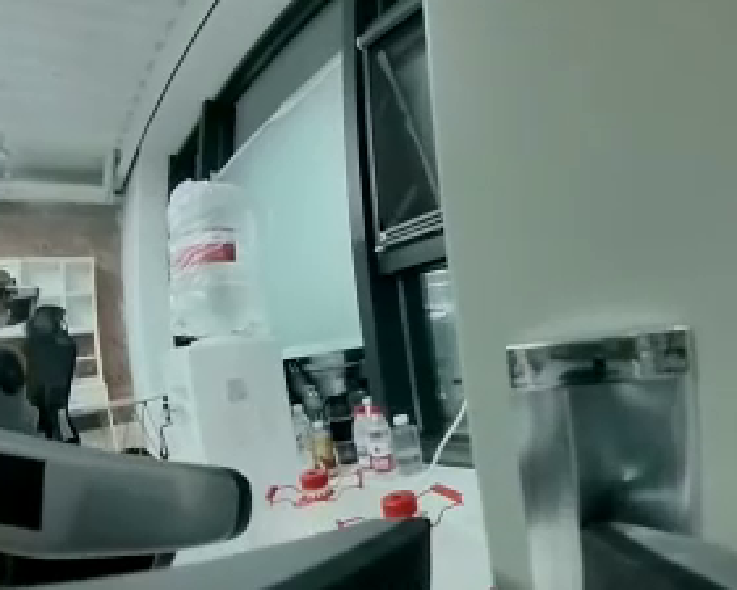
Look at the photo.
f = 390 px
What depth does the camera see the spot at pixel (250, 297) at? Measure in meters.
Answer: 1.27m
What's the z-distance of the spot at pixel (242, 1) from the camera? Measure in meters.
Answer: 1.99m
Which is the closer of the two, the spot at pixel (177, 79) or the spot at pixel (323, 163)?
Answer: The spot at pixel (323, 163)
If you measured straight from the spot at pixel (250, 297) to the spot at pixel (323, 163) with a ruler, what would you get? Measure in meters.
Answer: 0.74m
